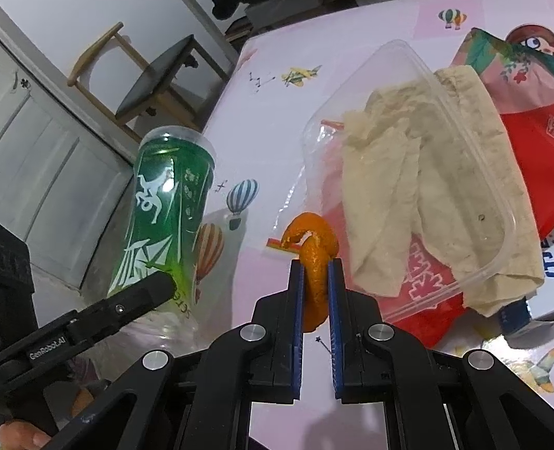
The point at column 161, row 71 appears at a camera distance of 44.4 inches.
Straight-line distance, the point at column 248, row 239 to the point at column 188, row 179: 3.9 inches.
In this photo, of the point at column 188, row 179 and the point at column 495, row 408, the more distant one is the point at column 188, row 179.
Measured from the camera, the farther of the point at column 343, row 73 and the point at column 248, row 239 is the point at column 343, row 73.
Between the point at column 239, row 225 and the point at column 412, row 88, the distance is 8.2 inches.
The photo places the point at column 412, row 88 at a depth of 7.8 inches.
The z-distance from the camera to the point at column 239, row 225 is 12.7 inches.
